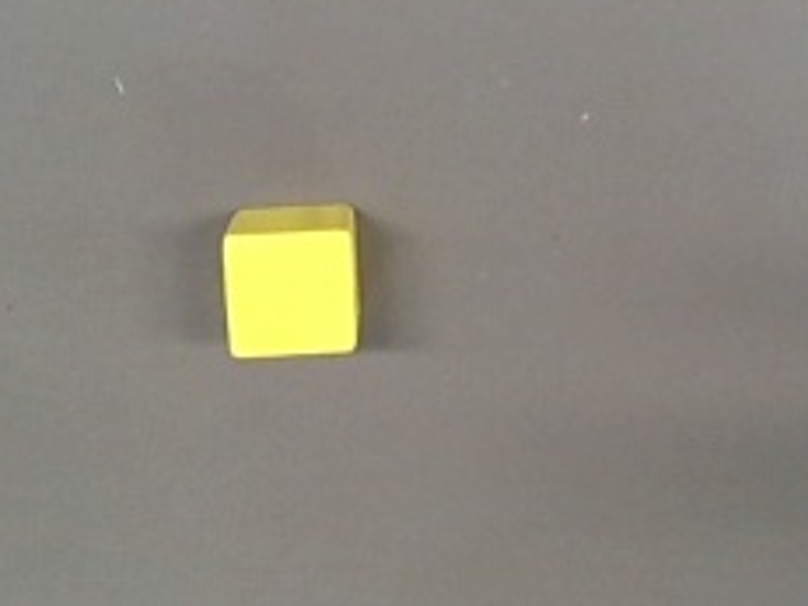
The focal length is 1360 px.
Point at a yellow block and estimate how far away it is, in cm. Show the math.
Location: (292, 253)
Opposite edges: (224, 284), (354, 278)
Size in pixels = √((354 - 224)² + (284 - 278)²) = 130 px
Physical size ≈ 4.9 cm
Depth = focal length · physical size / size in pixels = 1360 · 4.9 / 130 = 51.3 cm
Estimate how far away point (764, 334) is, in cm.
58.2
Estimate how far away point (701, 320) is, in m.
0.580
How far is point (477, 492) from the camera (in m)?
0.592
